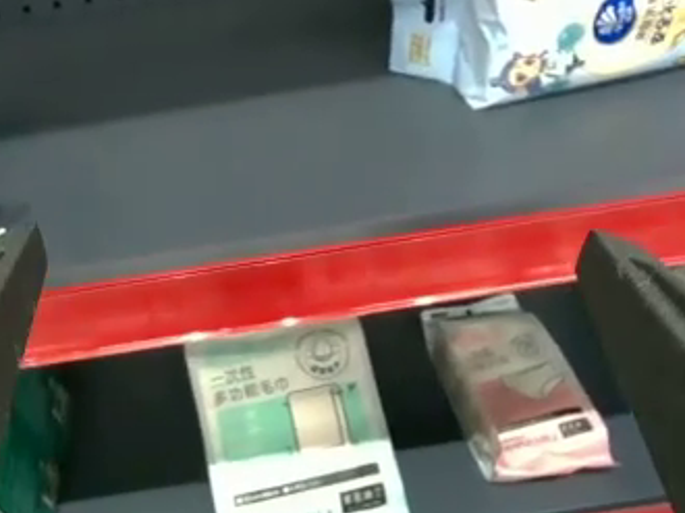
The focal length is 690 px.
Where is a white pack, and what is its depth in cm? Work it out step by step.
Position in the image: (299, 453)
Opposite edges: (209, 456), (383, 417)
Size in pixels = sqrt((383 - 209)^2 + (456 - 417)^2) = 178 px
Actual size: about 16.2 cm
Depth = focal length * actual size / size in pixels = 690 * 16.2 / 178 = 62.8 cm
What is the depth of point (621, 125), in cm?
37.4
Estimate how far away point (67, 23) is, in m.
0.535
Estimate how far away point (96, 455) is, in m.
0.696
